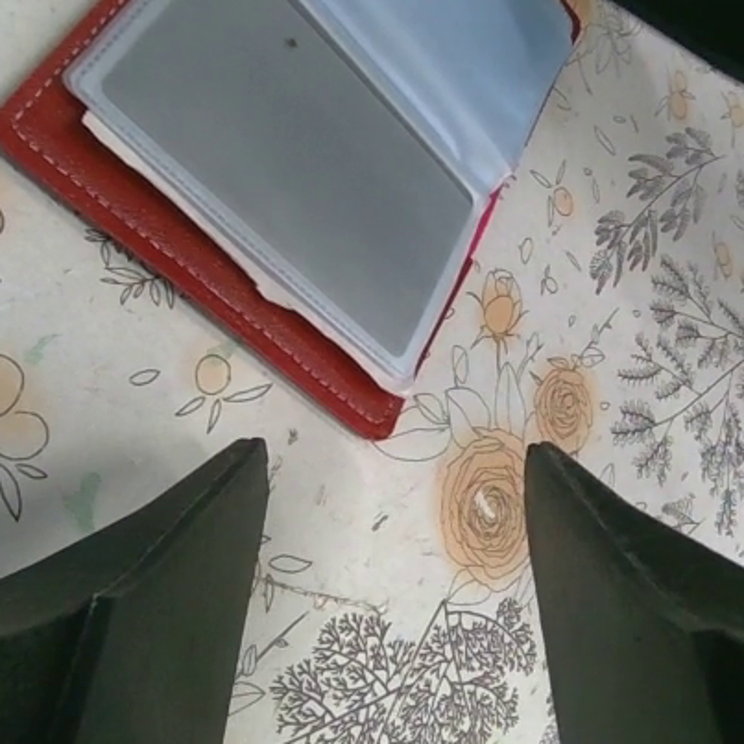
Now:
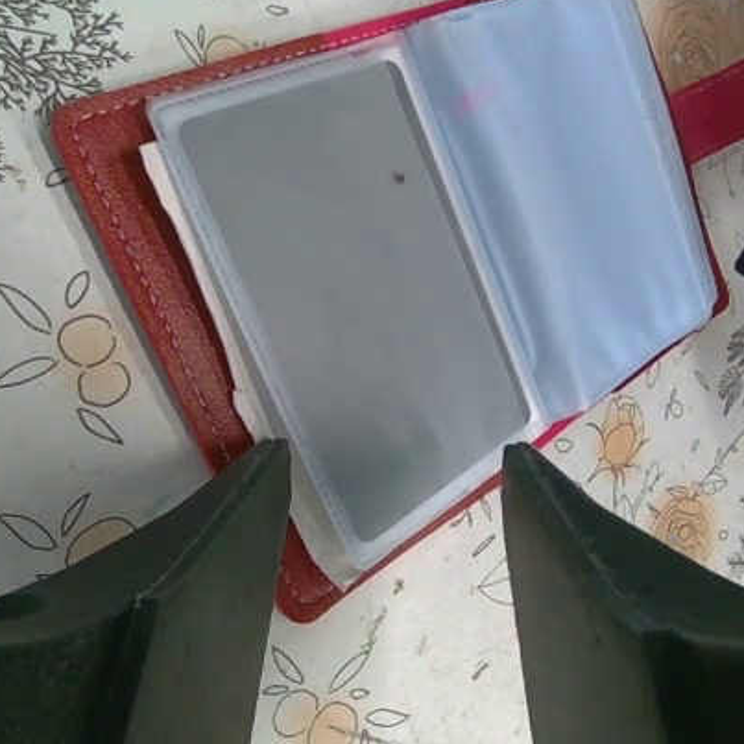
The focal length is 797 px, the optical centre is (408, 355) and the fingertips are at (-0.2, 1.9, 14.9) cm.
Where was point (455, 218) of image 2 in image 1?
[351, 61]
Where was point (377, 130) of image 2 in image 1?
[254, 7]
